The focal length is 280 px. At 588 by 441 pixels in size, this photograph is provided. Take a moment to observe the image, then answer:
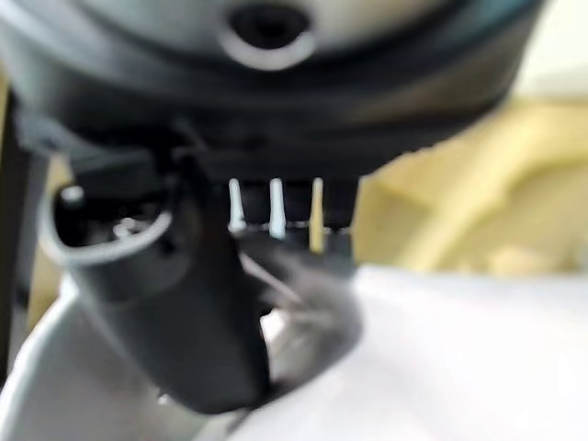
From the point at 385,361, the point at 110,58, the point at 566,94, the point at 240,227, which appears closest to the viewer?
the point at 110,58

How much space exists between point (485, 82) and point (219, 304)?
2.66 inches

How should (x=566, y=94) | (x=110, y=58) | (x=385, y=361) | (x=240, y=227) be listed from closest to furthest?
(x=110, y=58) → (x=385, y=361) → (x=240, y=227) → (x=566, y=94)

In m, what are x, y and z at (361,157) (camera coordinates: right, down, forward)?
(0.016, -0.016, 0.063)

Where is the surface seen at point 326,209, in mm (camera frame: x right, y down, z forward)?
(17, -10, 139)

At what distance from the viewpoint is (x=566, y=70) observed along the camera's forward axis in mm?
176

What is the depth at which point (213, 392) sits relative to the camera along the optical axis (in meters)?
0.076

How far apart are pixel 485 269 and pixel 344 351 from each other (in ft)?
0.613

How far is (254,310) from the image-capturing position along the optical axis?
0.074m

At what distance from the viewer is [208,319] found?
61mm

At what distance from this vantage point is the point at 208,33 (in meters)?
0.039

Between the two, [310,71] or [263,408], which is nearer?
[310,71]

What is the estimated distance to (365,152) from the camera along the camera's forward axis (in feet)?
0.202

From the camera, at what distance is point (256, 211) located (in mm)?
129

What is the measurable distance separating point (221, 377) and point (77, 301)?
0.155 ft

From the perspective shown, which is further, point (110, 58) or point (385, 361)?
point (385, 361)

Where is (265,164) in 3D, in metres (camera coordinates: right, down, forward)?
(-0.006, -0.015, 0.064)

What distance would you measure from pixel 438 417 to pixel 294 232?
0.341ft

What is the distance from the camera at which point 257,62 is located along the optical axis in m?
0.042

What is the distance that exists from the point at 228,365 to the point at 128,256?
4.1cm

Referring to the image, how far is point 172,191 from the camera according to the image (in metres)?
0.051

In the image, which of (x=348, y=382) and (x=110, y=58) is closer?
(x=110, y=58)
